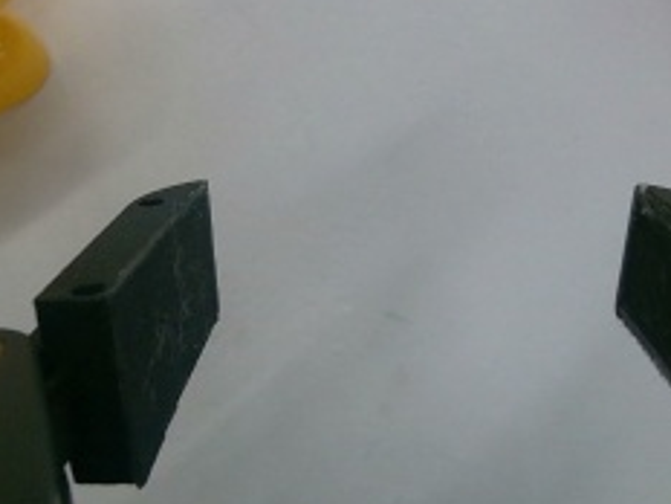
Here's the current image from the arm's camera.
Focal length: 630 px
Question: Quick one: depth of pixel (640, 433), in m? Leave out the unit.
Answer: 0.172

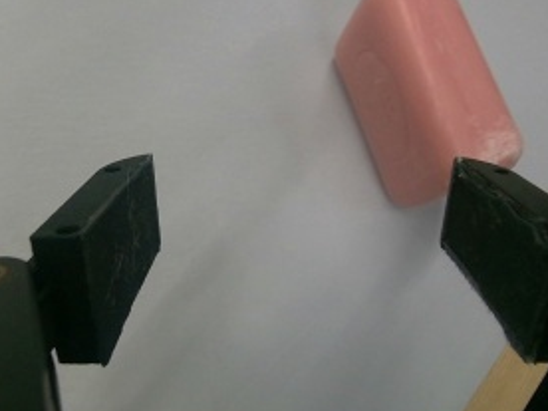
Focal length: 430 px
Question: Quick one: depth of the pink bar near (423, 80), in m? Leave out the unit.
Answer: 0.138

